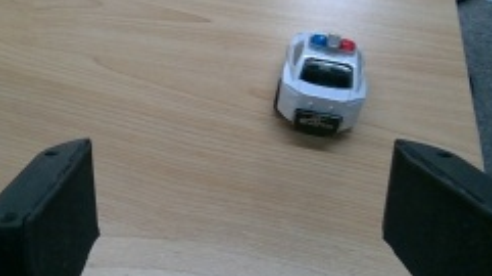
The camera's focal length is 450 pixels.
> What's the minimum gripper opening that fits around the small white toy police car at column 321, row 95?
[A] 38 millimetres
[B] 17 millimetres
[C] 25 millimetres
A
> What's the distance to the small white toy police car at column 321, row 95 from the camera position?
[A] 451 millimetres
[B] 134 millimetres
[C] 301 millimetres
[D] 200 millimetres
D
